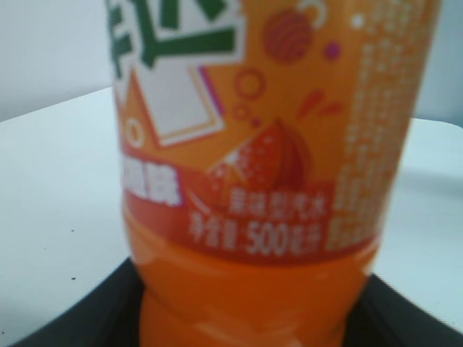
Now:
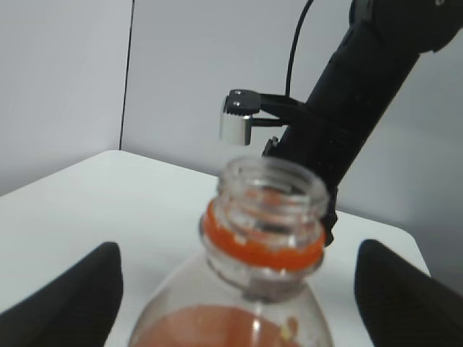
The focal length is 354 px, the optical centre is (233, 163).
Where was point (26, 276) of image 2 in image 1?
[37, 180]
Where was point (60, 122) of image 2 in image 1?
[60, 49]
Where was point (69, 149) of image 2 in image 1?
[73, 81]
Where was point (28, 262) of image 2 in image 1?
[38, 169]
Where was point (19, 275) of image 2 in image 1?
[29, 179]
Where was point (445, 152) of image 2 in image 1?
out of view
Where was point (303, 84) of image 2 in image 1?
out of view
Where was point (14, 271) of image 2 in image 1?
[23, 176]
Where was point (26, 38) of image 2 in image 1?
out of view
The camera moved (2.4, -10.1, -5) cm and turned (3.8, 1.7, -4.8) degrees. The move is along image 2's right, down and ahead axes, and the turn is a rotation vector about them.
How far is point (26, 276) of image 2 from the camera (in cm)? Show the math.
Match in image 1: (37, 180)
Lens distortion: small
Corrected for the turn = (37, 180) rotated by (-3.8, -1.7, 4.8) degrees = (20, 187)
Shift in y = 187 − 276 = -89 px
Pixels from centre = 187 − 163 = 24 px
Depth = (focal length × move down − pixels from centre × move ahead) / shift = (354 × (-10.1) − 24 × (-5)) / (-89) = (-3575.4 − (-120)) / (-89) = -3455.4 / (-89) = 38.8 cm
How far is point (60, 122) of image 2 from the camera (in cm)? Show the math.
Match in image 1: (60, 49)
Lens distortion: small
Corrected for the turn = (60, 49) rotated by (-3.8, -1.7, 4.8) degrees = (60, 59)
Shift in y = 59 − 122 = -63 px
Pixels from centre = 59 − 163 = -104 px
Depth = (focal length × move down − pixels from centre × move ahead) / shift = (354 × (-10.1) − (-104) × (-5)) / (-63) = (-3575.4 − 520) / (-63) = -4095.4 / (-63) = 65.0 cm
